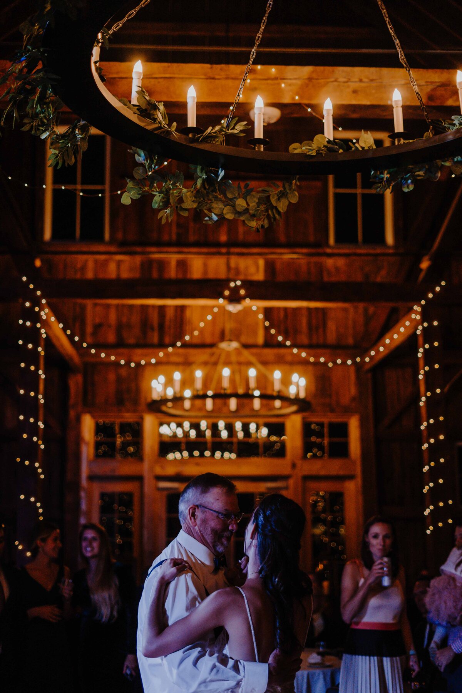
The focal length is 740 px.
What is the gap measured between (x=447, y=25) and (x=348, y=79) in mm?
821

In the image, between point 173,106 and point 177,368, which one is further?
point 177,368

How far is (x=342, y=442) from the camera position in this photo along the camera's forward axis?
35.3 feet

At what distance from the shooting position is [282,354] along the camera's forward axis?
415 inches

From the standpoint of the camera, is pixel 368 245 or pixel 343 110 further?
pixel 368 245

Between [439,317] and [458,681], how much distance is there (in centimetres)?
485

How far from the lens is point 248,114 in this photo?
686cm

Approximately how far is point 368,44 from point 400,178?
3.13 metres

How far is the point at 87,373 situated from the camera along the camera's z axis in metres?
10.6

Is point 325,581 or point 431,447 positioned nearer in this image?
point 431,447

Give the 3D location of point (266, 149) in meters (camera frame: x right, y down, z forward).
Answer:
(0.44, -2.48, 9.40)

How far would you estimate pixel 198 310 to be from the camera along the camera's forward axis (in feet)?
34.1

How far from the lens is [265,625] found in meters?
2.14

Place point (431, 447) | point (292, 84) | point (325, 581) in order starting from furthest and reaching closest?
point (325, 581)
point (431, 447)
point (292, 84)

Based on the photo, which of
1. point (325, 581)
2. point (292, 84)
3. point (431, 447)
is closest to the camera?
point (292, 84)

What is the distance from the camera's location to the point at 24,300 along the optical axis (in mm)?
7730

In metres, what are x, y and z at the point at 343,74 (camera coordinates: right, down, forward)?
(0.78, -1.89, 5.16)

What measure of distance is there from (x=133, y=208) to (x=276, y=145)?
208 cm

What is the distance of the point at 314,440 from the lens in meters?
10.7

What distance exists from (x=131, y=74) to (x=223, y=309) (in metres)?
5.43

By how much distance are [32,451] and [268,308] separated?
158 inches

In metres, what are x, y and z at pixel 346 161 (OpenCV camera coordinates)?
(0.38, -0.60, 2.43)

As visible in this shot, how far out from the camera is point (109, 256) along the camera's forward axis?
9969mm
